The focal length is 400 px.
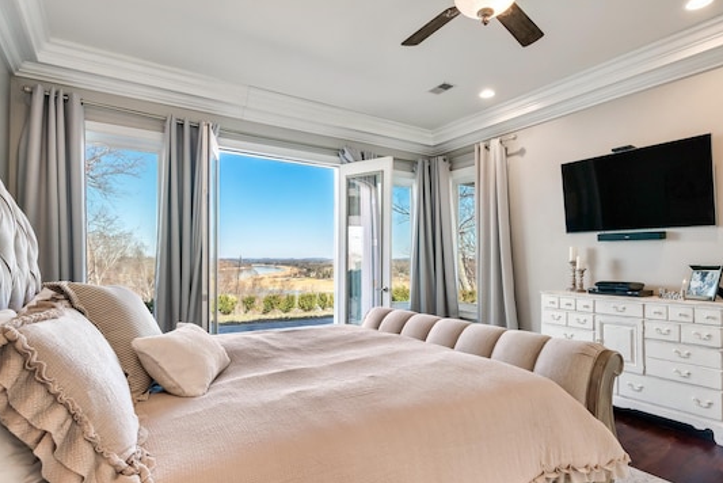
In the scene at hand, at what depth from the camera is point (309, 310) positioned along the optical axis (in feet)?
23.3

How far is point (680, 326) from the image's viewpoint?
106 inches

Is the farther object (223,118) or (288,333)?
(223,118)

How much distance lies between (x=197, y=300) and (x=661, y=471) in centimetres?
351

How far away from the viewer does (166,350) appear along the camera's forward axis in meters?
1.45

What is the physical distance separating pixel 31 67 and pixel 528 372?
3.94 meters

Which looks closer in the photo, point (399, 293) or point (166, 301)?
point (166, 301)

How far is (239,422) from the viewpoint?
1128 millimetres

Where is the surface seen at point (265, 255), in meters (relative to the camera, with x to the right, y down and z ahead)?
(-1.58, 0.25, 6.65)

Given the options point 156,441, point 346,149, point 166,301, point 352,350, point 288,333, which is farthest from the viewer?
point 346,149

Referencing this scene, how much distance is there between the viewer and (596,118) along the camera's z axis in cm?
362

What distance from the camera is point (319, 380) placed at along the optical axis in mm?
1513

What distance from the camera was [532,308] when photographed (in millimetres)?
4081

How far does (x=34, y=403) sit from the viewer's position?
81cm

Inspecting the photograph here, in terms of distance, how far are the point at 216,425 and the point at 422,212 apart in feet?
13.4

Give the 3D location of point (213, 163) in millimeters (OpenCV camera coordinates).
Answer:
(-1340, -704, 3708)

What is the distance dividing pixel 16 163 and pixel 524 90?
4.29 m

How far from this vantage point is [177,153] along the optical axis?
11.8 ft

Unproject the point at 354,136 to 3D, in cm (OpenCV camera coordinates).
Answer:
(-7, -121, 467)

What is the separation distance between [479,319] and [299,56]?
321 cm

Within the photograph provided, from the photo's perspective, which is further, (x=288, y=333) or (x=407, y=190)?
(x=407, y=190)

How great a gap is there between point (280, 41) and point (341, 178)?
1.72 m

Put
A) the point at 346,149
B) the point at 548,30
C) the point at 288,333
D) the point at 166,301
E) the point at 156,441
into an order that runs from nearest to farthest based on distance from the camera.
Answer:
the point at 156,441
the point at 288,333
the point at 548,30
the point at 166,301
the point at 346,149
